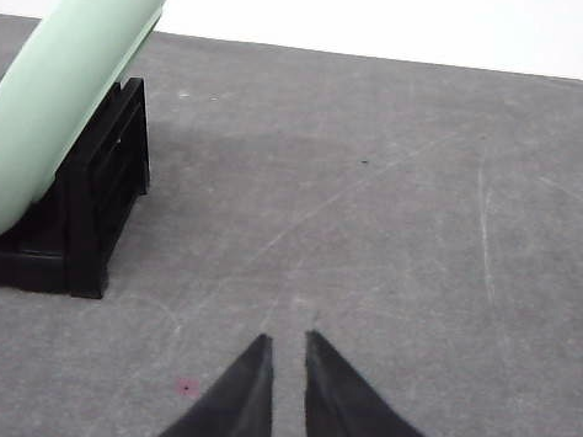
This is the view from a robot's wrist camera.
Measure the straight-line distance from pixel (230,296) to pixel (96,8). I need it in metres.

0.160 metres.

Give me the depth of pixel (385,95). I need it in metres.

0.586 metres.

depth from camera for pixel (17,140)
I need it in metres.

0.215 metres.

